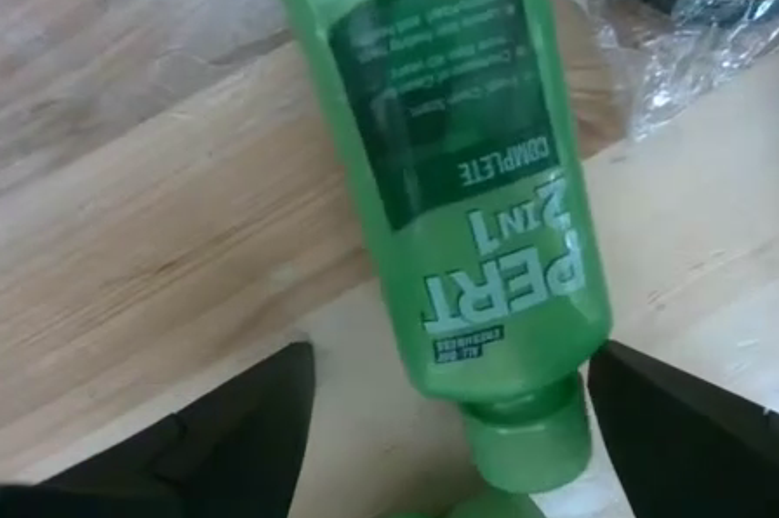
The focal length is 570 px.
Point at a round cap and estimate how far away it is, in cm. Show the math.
Pixel: (525, 430)
Opposite edges: (472, 457), (588, 425)
Span in the image = √((588 - 472)² + (457 - 425)²) = 120 px
True span ≈ 2.1 cm
Distance from the camera = focal length · true span / span in the image = 570 · 2.1 / 120 = 10.0 cm
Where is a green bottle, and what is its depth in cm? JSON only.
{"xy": [421, 18], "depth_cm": 7.2}
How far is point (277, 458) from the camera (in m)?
0.084
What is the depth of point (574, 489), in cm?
12.9
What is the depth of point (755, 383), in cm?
12.8
